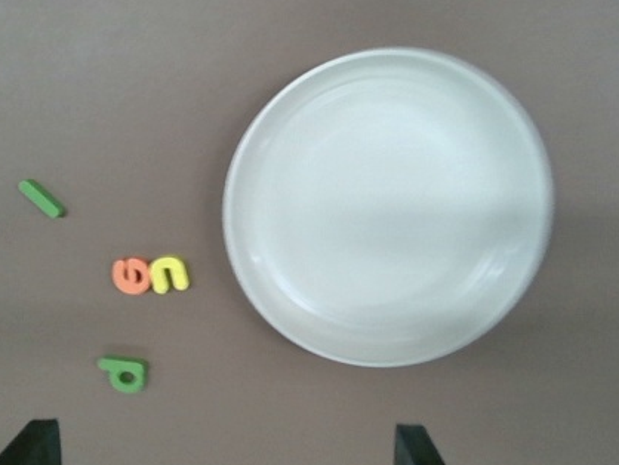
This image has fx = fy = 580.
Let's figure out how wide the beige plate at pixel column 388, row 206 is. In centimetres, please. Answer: 20.5
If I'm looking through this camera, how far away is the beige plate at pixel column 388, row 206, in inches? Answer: 14.7
